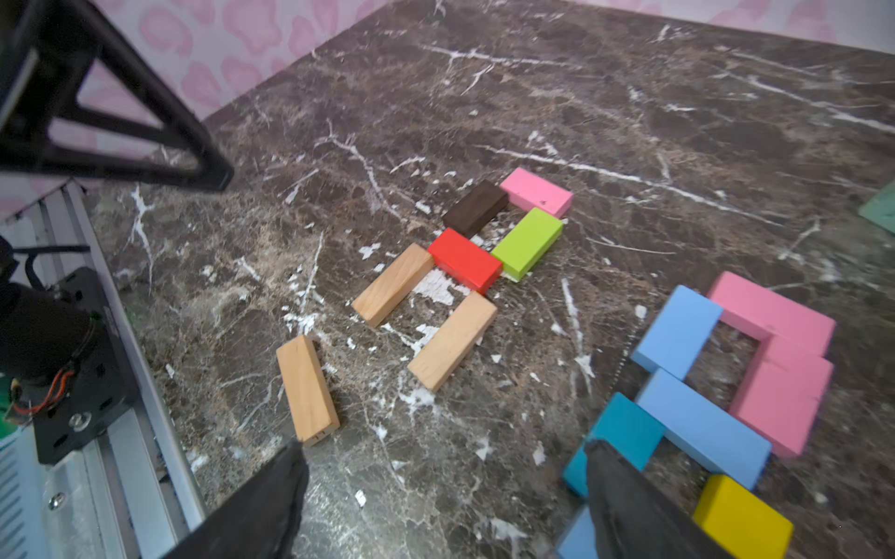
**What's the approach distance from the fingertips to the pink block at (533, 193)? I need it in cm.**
Around 23 cm.

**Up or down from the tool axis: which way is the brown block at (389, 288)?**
Down.

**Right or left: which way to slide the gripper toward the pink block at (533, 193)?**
Right.

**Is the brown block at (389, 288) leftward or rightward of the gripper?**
Left.

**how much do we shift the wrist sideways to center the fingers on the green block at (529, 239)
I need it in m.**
0.07 m to the right.

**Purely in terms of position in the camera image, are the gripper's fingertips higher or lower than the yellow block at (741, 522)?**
Higher.

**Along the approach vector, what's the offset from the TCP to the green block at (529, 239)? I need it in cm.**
Around 19 cm.

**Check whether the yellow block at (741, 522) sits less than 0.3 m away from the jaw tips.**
Yes.

